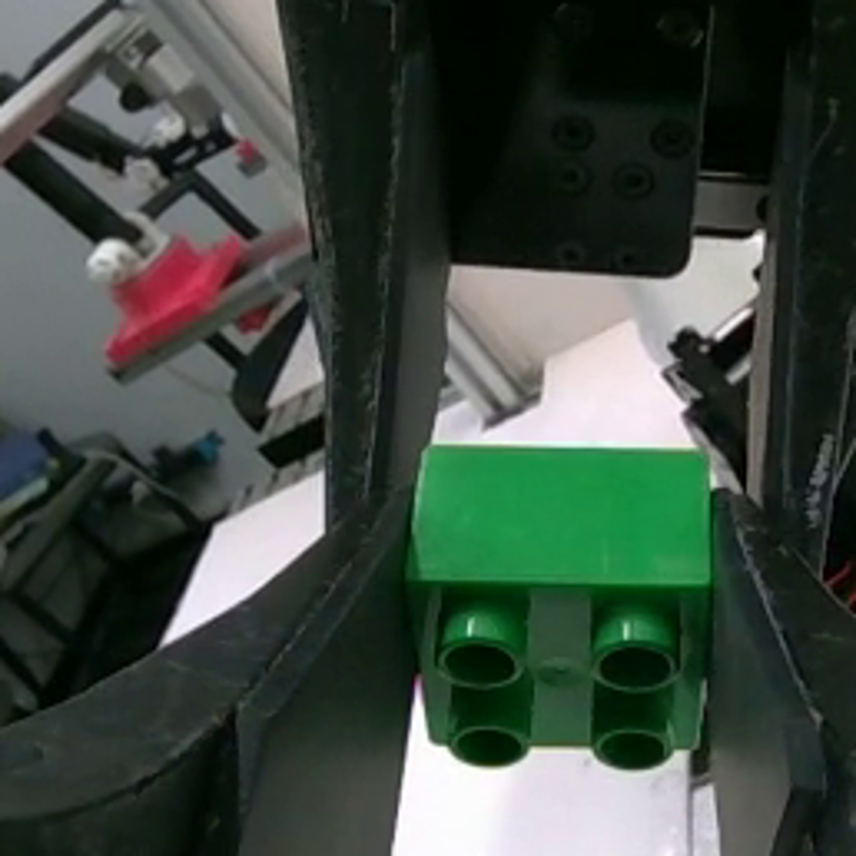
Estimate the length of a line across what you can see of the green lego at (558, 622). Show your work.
Real size ~ 3.2 cm
Endpoints: (556, 743), (563, 448)
Size in the image = sqrt((563 - 556)**2 + (743 - 448)**2) = 295 px
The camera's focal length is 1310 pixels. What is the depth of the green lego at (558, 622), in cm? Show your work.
Distance = focal length * real size / size in the image = 1310 * 3.2 / 295 = 14.2 cm
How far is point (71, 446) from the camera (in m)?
2.836
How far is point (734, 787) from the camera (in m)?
0.108
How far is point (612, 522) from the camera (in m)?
0.135
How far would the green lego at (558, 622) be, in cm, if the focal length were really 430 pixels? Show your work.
Distance = focal length * real size / size in the image = 430 * 3.2 / 295 = 4.7 cm
